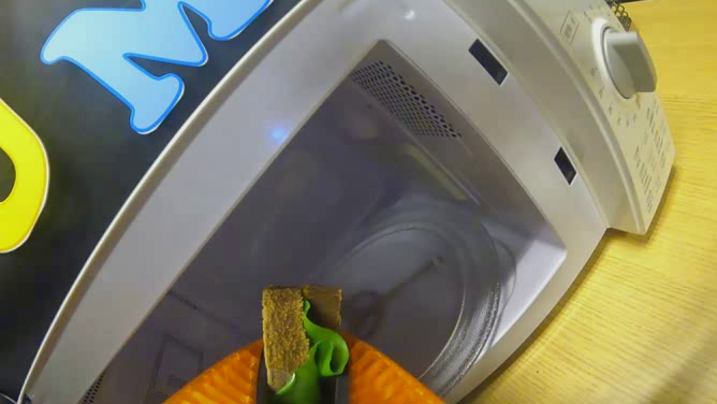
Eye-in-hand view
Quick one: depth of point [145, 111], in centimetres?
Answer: 45.3
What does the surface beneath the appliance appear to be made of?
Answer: Wood or wood-effect material
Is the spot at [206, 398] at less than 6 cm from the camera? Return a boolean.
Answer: false
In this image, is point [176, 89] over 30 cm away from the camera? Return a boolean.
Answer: true
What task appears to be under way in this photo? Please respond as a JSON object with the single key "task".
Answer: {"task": "moving a held brown and green item into or out of an open microwave"}
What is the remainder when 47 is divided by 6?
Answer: Five
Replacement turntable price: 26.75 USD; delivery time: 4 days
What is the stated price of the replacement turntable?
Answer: The stated price of the replacement turntable is 26.75 USD.
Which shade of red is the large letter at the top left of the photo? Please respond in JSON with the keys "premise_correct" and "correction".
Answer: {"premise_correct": false, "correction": "The large letter at the top left is light blue, not red."}
